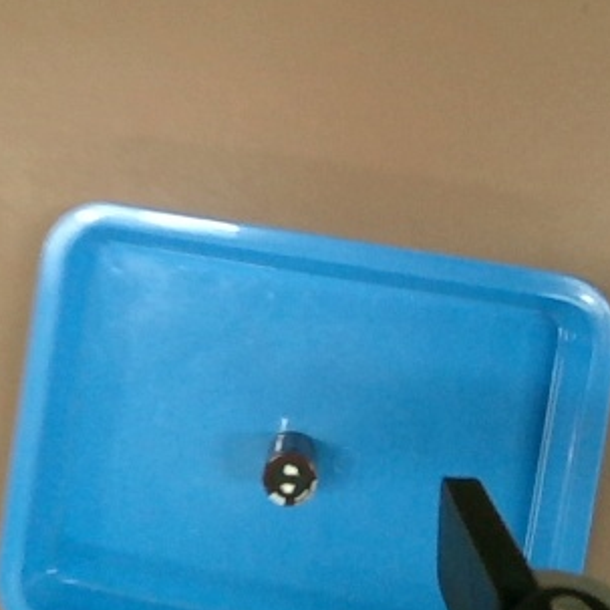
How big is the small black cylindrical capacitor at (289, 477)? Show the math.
Real size ≈ 4.4 cm
Opposite edges: (289, 431), (289, 506)
Size in pixels = 506 - 431 = 75 px
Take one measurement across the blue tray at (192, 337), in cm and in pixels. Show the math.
Real size ≈ 32.9 cm
Opposite edges: (19, 420), (590, 509)
Size in pixels = sqrt((590 - 19)^2 + (509 - 420)^2) = 578 px
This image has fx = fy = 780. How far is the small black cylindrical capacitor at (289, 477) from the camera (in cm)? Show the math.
Depth = focal length * real size / size in pixels = 780 * 4.4 / 75 = 45.8 cm
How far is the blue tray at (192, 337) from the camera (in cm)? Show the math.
Depth = focal length * real size / size in pixels = 780 * 32.9 / 578 = 44.4 cm
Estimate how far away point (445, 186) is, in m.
0.465
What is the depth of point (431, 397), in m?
0.466
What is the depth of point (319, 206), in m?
0.471
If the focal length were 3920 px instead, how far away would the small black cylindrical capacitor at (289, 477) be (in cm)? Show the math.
Depth = focal length * real size / size in pixels = 3920 * 4.4 / 75 = 230.0 cm
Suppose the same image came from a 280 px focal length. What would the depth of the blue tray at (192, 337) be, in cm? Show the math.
Depth = focal length * real size / size in pixels = 280 * 32.9 / 578 = 15.9 cm
